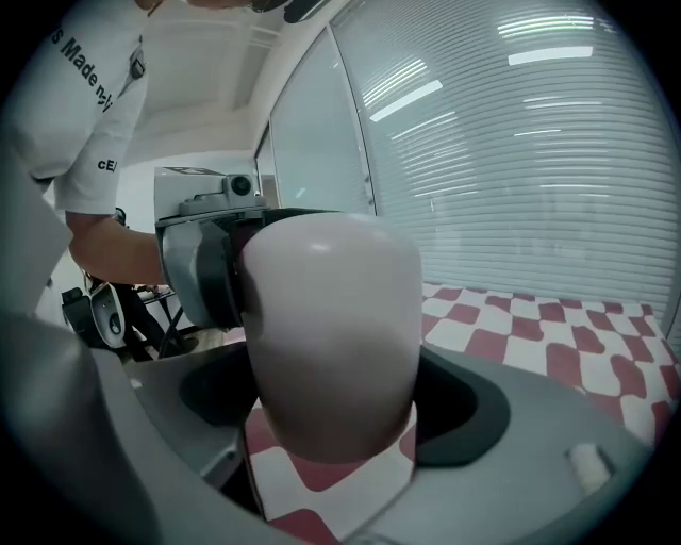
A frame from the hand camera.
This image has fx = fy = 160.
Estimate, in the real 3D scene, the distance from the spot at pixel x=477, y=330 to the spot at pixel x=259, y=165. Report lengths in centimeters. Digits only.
326.1
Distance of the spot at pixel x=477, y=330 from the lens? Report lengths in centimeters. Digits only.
25.8
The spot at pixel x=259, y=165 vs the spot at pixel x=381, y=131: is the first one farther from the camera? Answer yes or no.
yes
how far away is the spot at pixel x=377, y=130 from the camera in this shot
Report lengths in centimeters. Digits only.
55.0
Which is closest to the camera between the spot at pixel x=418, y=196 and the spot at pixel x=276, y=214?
spot at pixel x=276, y=214
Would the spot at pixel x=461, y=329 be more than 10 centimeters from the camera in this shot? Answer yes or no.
yes
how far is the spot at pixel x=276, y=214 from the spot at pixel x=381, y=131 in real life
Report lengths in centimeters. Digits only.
71.2
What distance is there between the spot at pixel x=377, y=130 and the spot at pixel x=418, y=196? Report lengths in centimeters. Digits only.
35.2
